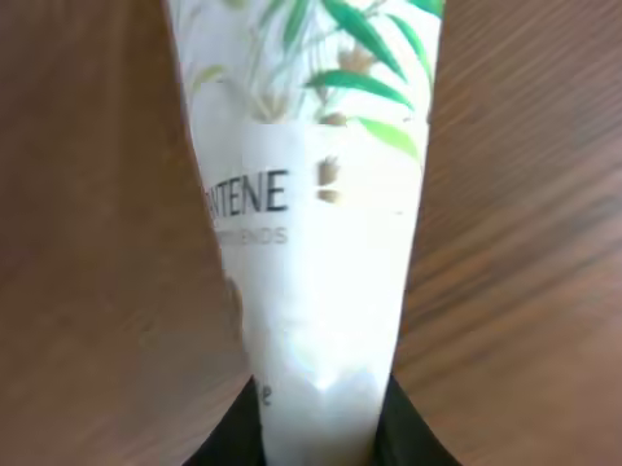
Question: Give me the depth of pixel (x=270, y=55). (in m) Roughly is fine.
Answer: 0.06m

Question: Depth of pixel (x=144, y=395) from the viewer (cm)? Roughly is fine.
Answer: 15cm

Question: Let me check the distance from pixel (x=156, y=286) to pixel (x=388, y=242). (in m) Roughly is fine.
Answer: 0.10m

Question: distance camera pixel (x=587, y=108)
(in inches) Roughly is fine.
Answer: 4in

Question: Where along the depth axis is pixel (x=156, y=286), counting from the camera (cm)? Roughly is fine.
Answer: 14cm

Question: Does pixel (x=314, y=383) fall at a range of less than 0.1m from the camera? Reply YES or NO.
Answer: YES

